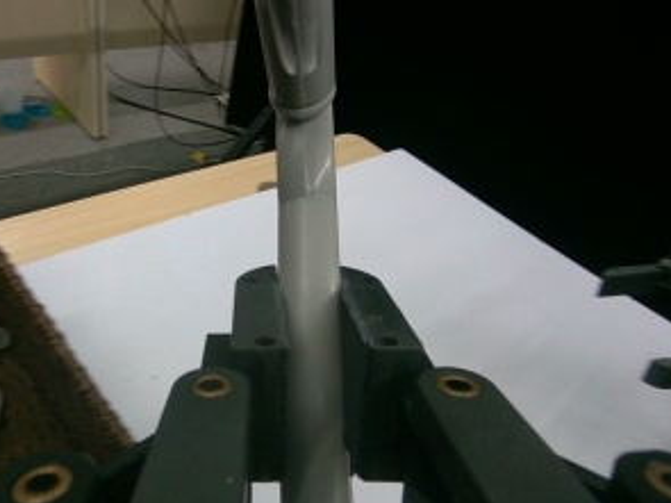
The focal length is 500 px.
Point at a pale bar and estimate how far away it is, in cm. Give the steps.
Location: (305, 171)
Edge pixels: (278, 274), (339, 271)
Span in the image = √((339 - 278)² + (274 - 271)²) = 61 px
Actual span ≈ 1.3 cm
Depth = focal length · actual span / span in the image = 500 · 1.3 / 61 = 10.7 cm
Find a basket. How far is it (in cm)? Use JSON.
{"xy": [44, 331], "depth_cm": 27.0}
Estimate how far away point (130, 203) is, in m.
0.58
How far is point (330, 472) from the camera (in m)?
0.09
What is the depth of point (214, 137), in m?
1.96
